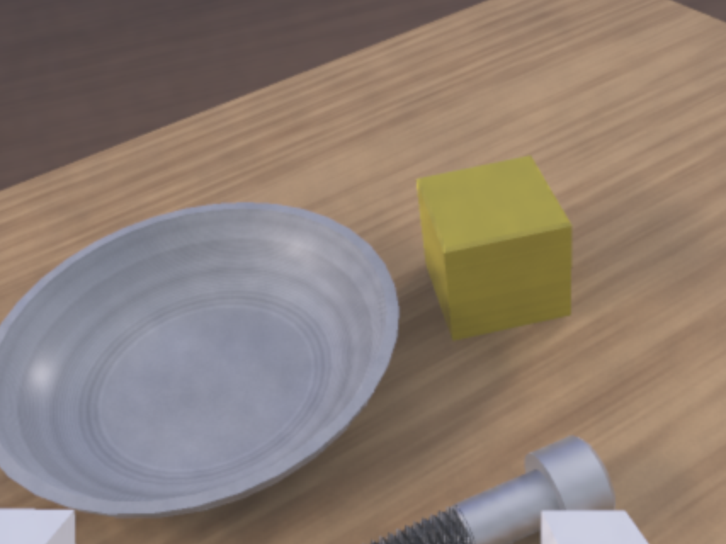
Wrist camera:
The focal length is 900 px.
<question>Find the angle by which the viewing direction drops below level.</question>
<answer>41°</answer>
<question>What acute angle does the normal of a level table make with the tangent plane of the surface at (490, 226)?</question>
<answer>90°</answer>
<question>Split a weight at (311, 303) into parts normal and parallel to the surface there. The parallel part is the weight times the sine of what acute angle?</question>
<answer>32°</answer>
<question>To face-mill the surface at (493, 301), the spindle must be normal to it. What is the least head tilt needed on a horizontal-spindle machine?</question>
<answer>0°</answer>
